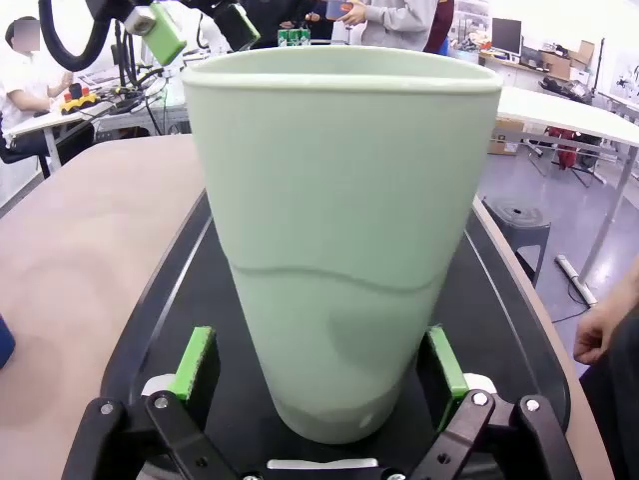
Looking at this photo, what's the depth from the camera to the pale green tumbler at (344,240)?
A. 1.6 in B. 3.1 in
B.
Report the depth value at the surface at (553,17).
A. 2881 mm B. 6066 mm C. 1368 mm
A.
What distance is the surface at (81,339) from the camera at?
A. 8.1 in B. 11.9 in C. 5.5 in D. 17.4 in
A.
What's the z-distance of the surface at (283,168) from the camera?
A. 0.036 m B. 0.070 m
B.
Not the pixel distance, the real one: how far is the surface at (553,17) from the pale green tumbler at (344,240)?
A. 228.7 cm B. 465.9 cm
B.
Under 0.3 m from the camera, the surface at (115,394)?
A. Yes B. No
A.
